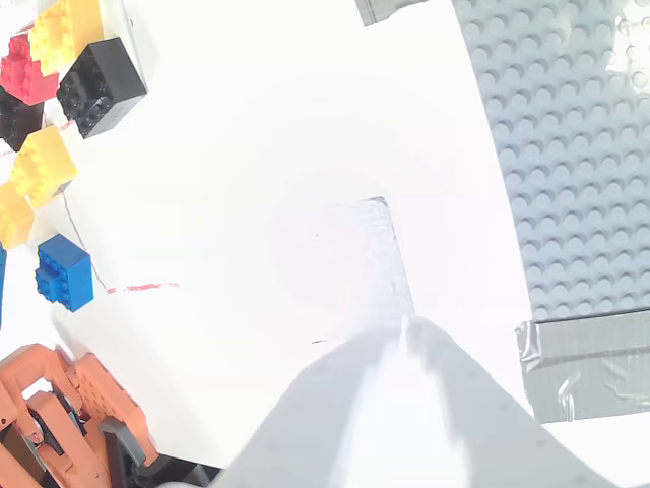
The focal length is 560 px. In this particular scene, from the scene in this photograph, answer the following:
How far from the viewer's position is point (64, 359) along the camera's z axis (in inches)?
13.71

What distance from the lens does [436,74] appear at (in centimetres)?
17.0

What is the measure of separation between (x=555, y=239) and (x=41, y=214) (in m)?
0.286

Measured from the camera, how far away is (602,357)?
7.05 inches

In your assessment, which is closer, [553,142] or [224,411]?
[553,142]

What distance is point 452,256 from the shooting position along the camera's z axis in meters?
0.192

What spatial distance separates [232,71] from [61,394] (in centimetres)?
26.4

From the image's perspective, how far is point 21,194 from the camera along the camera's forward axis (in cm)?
24.5

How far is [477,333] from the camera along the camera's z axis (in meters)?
0.199

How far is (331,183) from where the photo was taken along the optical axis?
201 mm

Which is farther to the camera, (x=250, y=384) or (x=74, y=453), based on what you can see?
(x=74, y=453)

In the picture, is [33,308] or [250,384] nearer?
[250,384]

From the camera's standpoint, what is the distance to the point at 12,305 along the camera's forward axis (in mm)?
364

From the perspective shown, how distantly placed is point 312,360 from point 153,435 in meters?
0.175

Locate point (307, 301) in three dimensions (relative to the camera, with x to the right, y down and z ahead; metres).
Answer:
(-0.020, 0.032, 0.226)

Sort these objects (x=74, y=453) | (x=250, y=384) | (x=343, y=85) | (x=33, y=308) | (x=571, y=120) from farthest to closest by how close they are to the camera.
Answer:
(x=33, y=308), (x=74, y=453), (x=250, y=384), (x=343, y=85), (x=571, y=120)

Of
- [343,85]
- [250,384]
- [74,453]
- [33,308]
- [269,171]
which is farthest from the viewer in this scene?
[33,308]

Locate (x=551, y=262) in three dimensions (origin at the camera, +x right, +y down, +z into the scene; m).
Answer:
(0.065, 0.013, 0.176)

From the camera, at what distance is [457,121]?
17.3 cm

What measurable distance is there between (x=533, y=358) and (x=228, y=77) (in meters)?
0.156

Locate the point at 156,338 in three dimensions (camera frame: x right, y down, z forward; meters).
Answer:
(-0.109, 0.063, 0.281)

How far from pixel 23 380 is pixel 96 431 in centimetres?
6.5

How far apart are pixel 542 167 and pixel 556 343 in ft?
0.216
